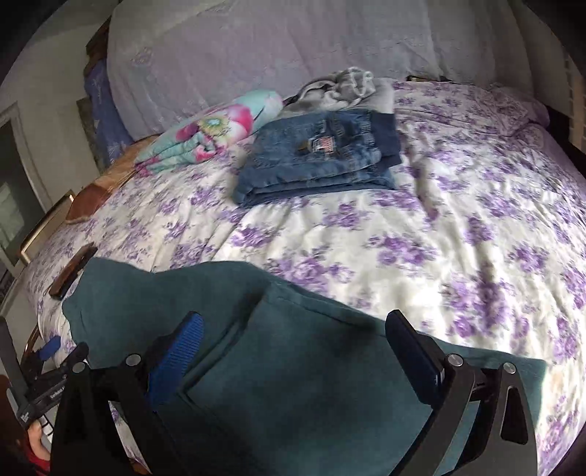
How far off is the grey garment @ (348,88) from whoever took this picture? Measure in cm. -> Approx. 31.6 centimeters.
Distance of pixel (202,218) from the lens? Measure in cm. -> Approx. 31.8 centimeters.
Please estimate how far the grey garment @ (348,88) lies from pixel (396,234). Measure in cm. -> Approx. 29.3 centimeters.
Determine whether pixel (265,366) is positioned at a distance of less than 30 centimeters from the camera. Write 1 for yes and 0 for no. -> 1
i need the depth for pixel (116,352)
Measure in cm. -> Approx. 15.4 centimeters.
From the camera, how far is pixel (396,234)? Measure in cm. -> Approx. 20.1 centimeters.
